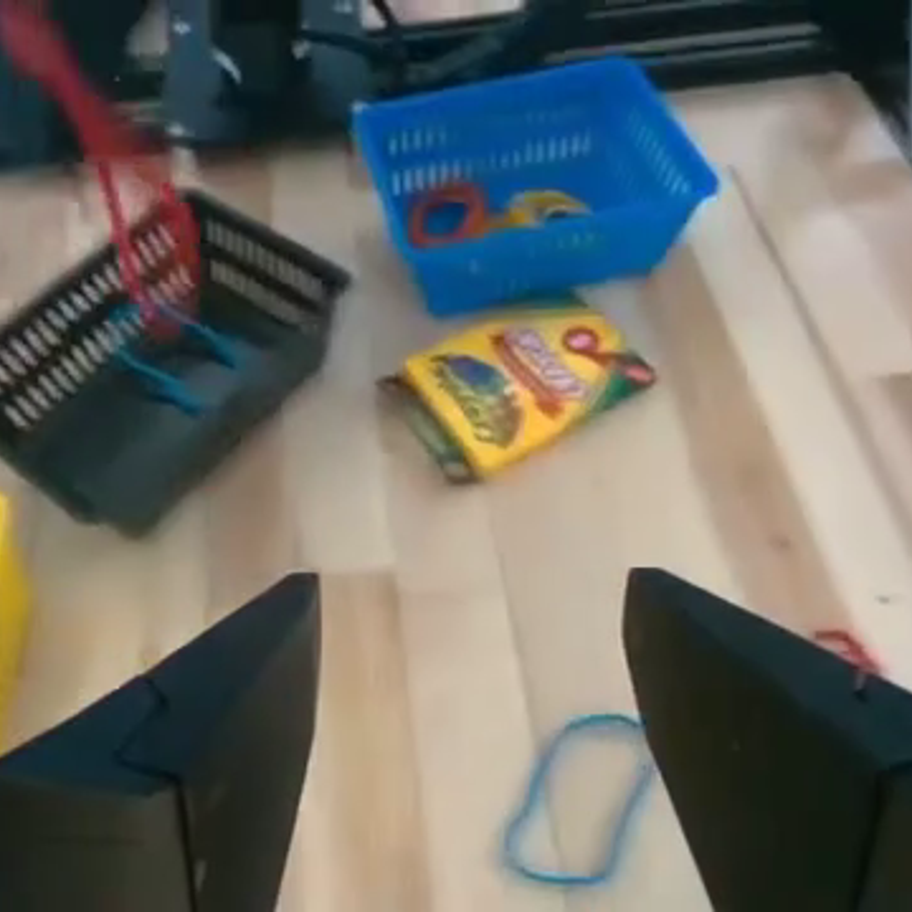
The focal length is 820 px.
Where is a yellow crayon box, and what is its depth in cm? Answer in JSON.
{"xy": [518, 378], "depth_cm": 38.1}
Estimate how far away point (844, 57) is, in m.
0.498
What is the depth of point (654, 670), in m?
0.095
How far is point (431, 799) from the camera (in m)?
0.297
